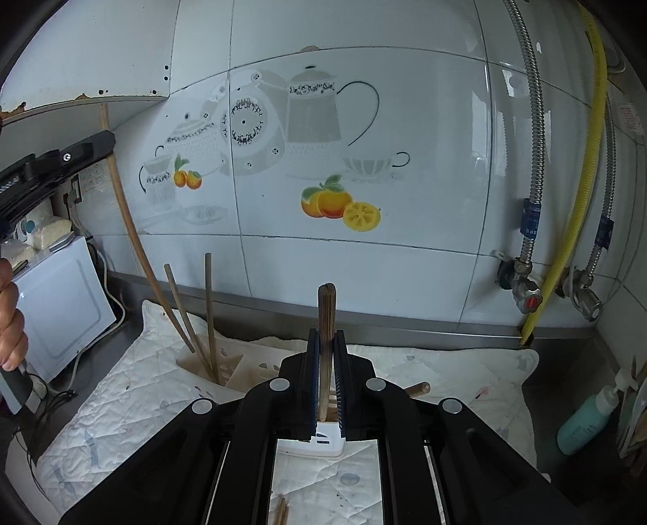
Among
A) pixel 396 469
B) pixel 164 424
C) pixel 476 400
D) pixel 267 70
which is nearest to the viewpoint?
pixel 396 469

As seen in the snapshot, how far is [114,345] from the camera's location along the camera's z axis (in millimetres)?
436

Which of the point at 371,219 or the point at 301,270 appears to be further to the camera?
the point at 301,270

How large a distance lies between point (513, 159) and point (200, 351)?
0.439 m

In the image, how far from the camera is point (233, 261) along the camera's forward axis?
38.2cm

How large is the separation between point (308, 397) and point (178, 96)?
434 mm

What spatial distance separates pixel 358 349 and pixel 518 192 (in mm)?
308

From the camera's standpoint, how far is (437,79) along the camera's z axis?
0.192m

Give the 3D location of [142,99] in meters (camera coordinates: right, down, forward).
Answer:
(-0.272, -0.266, 0.229)

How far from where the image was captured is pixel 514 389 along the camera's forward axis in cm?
30.0

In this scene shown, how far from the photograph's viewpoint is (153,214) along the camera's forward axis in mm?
383

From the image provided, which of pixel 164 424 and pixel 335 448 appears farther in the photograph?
pixel 164 424

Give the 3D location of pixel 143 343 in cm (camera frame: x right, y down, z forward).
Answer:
(-39.9, 15.3, 43.3)

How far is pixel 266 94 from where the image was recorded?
24.8cm

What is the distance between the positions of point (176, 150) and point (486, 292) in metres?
0.514

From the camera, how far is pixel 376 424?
6.4 cm

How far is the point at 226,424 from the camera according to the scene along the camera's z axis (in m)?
0.063
